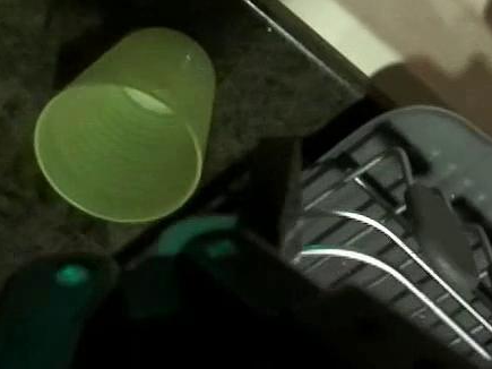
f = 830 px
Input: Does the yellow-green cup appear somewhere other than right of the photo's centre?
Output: Yes
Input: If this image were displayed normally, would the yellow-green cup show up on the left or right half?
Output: Left
